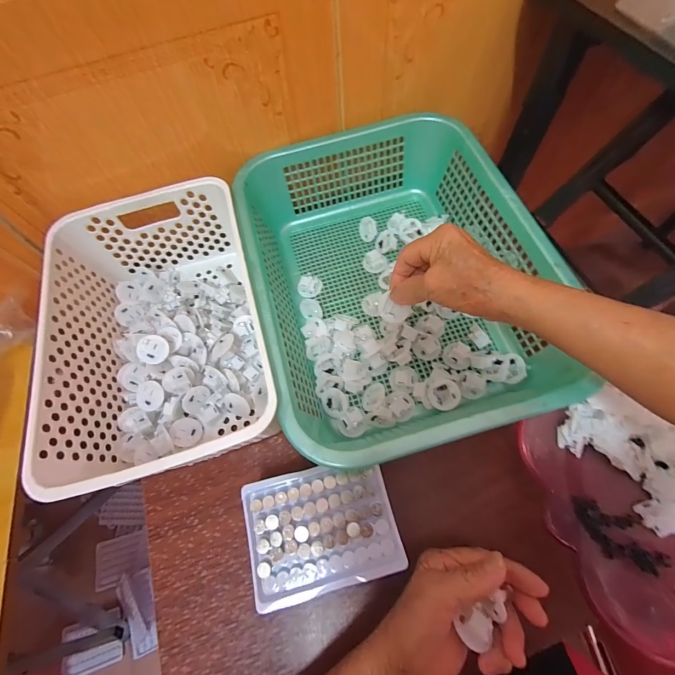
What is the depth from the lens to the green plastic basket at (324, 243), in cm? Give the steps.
Opposite edges: (368, 125), (452, 440)
Real size across the view: about 37.7 cm
Apparent size = sqrt((452 - 368)^2 + (440 - 125)^2) = 326 px
Focal length: about 330 px
Depth = focal length * real size / apparent size = 330 * 37.7 / 326 = 38.2 cm
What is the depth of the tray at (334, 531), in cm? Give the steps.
Opposite edges: (249, 556), (393, 514)
Real size across the view: about 13.5 cm
Apparent size = sqrt((393 - 249)^2 + (556 - 514)^2) = 150 px
Depth = focal length * real size / apparent size = 330 * 13.5 / 150 = 29.7 cm
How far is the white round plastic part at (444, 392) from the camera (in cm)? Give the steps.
Opposite edges: (427, 394), (461, 394)
Real size across the view: about 3.7 cm
Apparent size = 461 - 427 = 34 px
Depth = focal length * real size / apparent size = 330 * 3.7 / 34 = 35.9 cm
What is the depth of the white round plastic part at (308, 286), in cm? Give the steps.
Opposite edges: (297, 286), (322, 286)
Real size across the view: about 3.4 cm
Apparent size = 322 - 297 = 25 px
Depth = focal length * real size / apparent size = 330 * 3.4 / 25 = 44.9 cm
